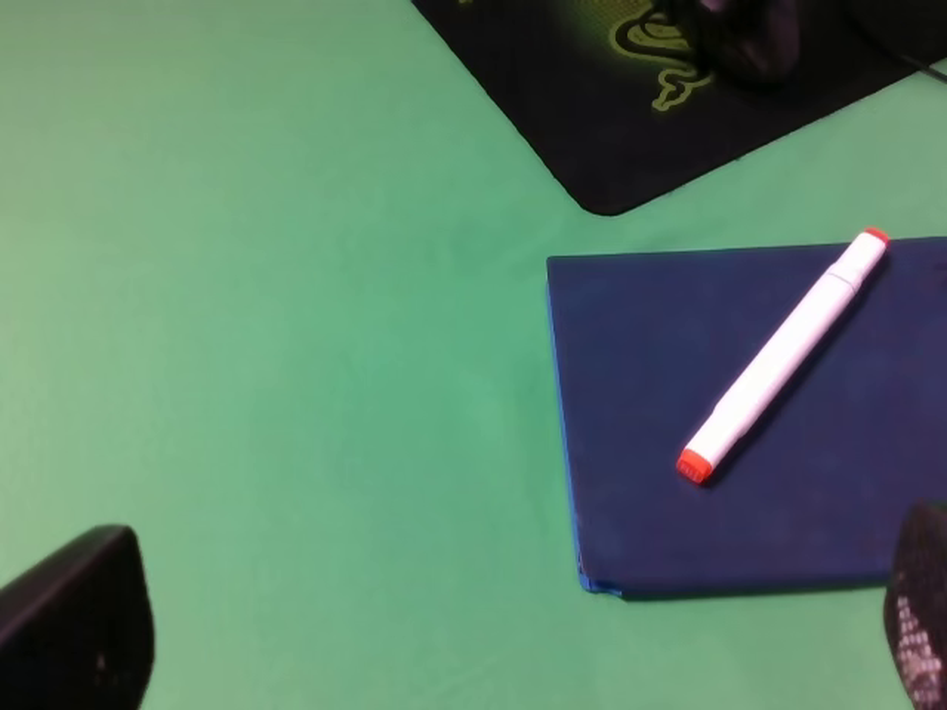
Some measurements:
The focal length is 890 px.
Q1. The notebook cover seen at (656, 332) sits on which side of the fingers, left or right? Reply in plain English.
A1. To reach the notebook cover seen at (656, 332), the hand has to go right.

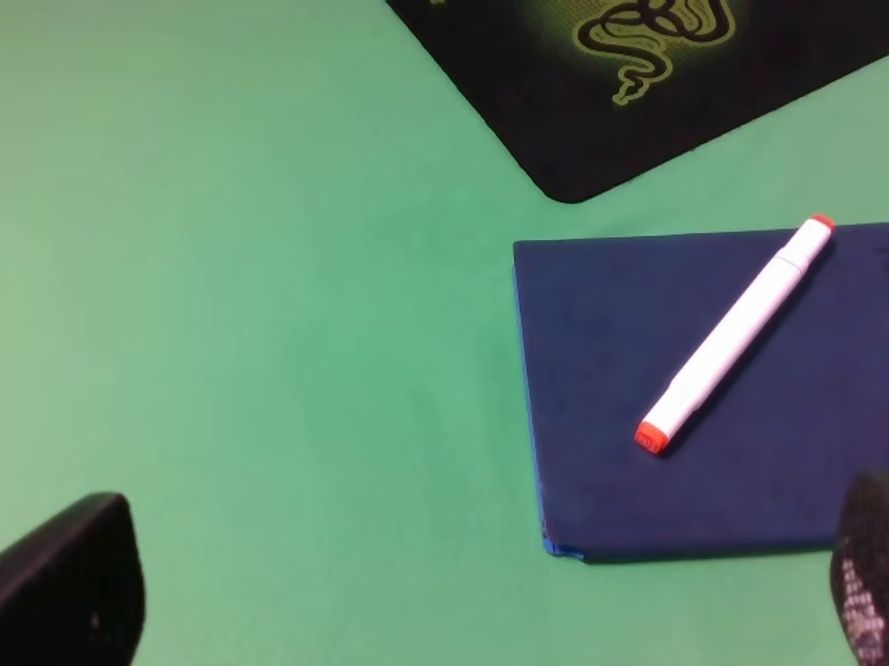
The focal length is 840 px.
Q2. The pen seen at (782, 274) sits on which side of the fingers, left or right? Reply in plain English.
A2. To reach the pen seen at (782, 274), the hand has to go right.

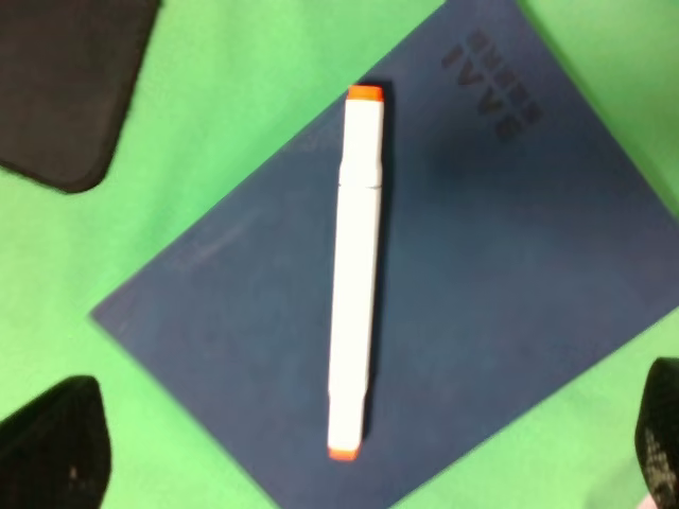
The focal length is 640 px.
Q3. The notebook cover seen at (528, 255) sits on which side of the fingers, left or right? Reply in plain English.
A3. To reach the notebook cover seen at (528, 255), the hand has to go right.

